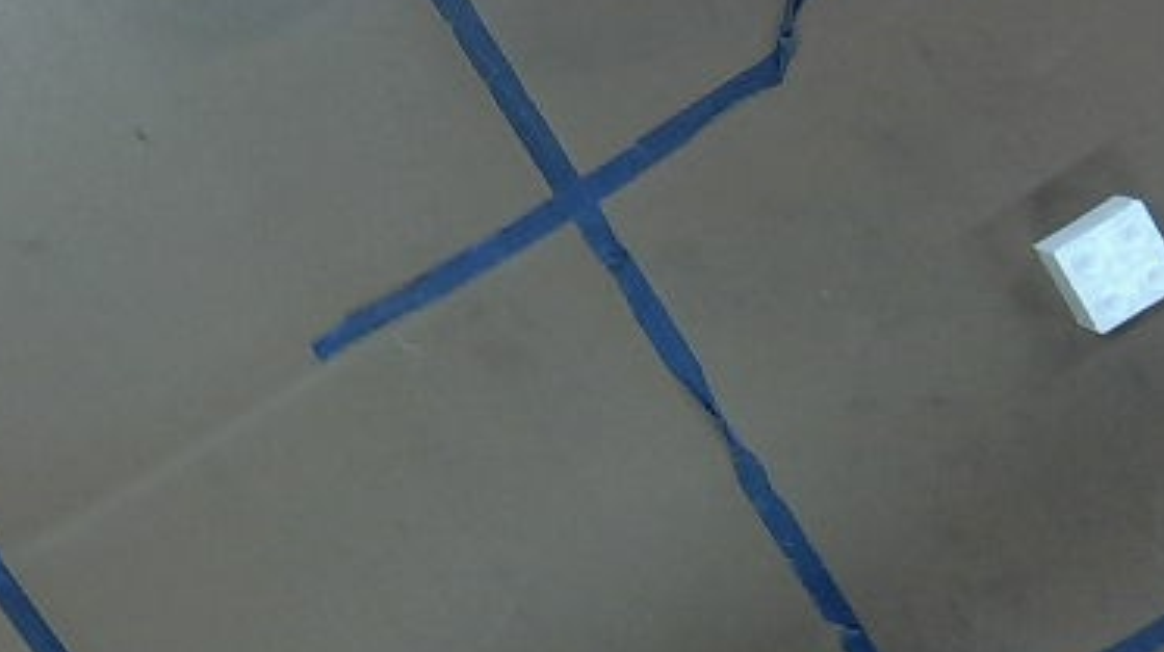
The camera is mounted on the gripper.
- Left or right: in which direction does the block at column 1109, row 260 need to move to be horizontally centred, with the camera kept still?
= left
- In terms of width, is the block at column 1109, row 260 larger than 3 in?
= Nope.
